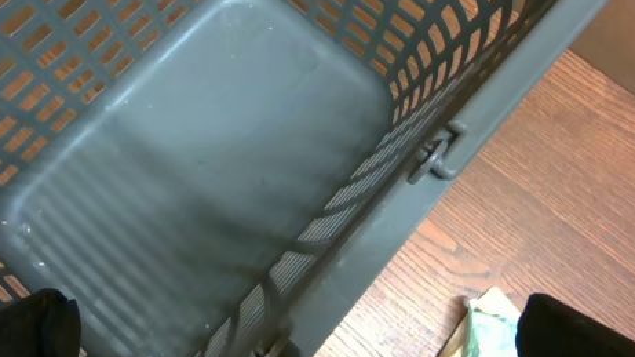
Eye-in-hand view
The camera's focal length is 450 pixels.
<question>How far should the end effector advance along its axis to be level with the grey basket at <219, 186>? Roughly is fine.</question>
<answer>30 cm forward.</answer>
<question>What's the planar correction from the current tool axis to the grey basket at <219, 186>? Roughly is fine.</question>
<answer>Shift 7 cm left and 14 cm down.</answer>
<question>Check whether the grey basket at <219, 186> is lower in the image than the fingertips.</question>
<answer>No.</answer>
